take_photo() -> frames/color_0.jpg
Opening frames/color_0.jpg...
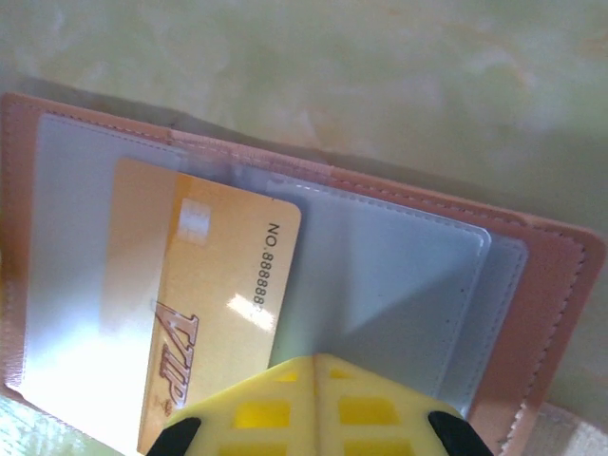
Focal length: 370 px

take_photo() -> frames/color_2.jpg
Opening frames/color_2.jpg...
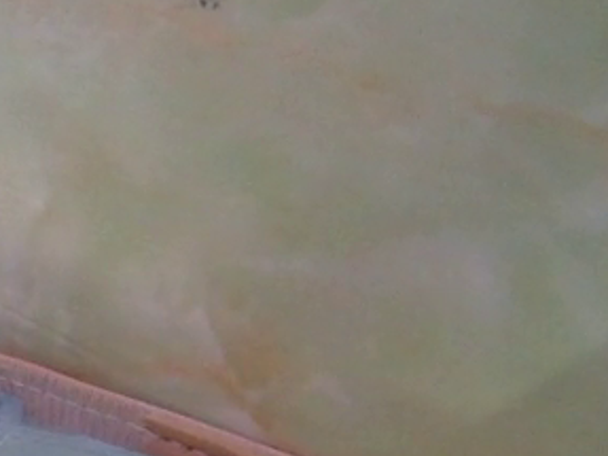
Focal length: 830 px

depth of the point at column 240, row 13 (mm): 85
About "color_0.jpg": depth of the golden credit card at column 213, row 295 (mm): 102
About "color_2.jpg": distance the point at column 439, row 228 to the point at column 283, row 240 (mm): 16
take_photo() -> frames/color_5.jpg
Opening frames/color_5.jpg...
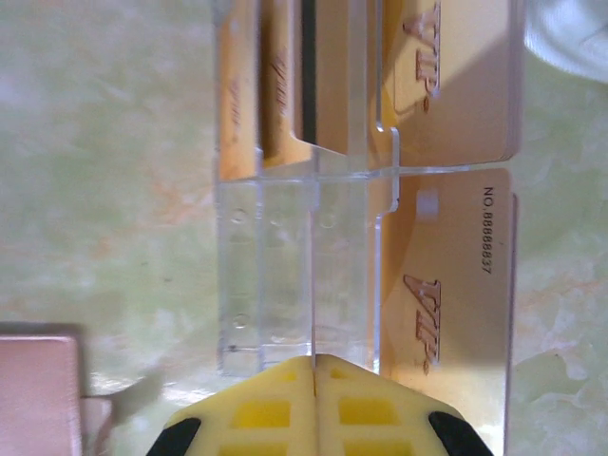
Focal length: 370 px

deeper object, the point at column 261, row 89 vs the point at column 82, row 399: point at column 82, row 399
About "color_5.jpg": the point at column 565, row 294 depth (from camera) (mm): 217
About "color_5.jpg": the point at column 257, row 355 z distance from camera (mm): 222
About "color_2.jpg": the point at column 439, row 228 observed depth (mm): 78
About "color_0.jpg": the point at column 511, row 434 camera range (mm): 89
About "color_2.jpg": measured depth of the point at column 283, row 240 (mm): 85
